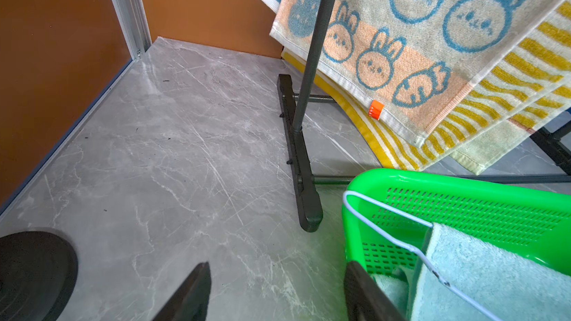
Which sideways direction is toward the bunny towel at pixel (438,6) for the gripper, left or right?

Right.

Looking through the camera, how would the pale blue-green towel at pixel (521,283) have to move, left/right, up/down and forward/back, to end up at the bunny towel at pixel (438,6)?

2.3 inches left / 9.4 inches up / 0.8 inches forward.

